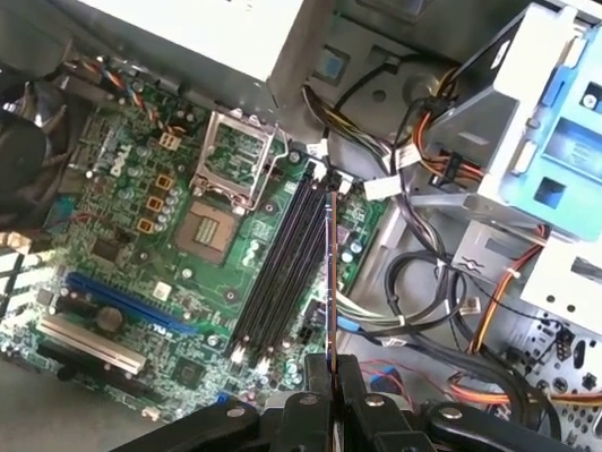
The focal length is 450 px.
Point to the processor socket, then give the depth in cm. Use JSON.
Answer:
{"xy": [213, 227], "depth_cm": 34.9}

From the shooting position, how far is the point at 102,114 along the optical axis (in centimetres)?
34.6

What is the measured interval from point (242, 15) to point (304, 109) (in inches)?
6.02

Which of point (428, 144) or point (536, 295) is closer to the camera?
point (536, 295)

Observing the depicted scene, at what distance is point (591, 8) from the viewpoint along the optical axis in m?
0.188

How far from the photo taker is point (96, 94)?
0.311 meters

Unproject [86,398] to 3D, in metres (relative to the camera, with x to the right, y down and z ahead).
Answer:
(-0.172, 0.138, 0.354)

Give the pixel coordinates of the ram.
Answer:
(330, 281)

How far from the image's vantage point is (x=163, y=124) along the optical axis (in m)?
0.345

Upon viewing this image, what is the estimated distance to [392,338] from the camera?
347 millimetres

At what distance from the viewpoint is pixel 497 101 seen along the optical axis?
0.209 metres

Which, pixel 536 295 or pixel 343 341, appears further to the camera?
pixel 343 341

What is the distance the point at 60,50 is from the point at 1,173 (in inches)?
3.96

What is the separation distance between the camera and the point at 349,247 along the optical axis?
1.128 feet

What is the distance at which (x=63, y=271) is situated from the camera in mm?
354

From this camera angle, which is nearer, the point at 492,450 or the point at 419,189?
the point at 492,450

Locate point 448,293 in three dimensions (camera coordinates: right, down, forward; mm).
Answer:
(109, 50, 330)

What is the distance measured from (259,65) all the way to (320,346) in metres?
0.229

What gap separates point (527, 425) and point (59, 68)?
347mm
